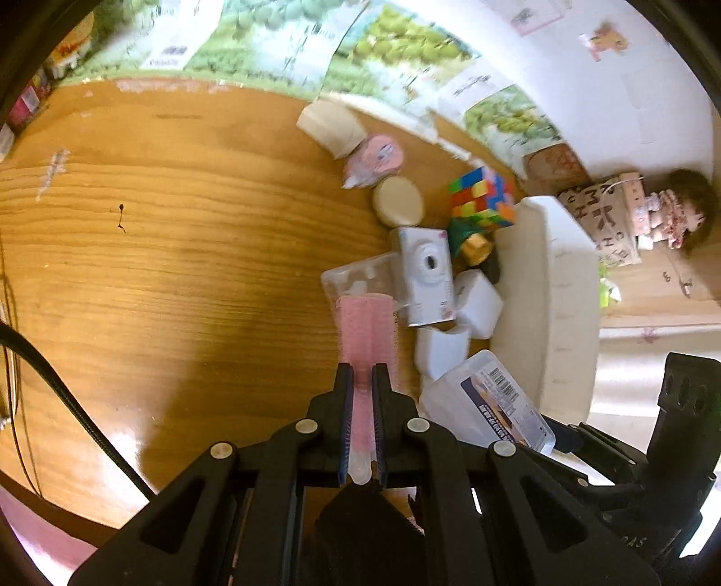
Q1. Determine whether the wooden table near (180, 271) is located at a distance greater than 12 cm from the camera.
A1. yep

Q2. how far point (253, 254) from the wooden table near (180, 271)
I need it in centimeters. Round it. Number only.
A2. 6

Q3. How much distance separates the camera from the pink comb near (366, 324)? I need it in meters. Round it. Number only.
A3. 0.12

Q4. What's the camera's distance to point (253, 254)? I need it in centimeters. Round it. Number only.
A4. 20

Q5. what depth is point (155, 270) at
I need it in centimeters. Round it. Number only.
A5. 16

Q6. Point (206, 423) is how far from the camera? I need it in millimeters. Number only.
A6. 174

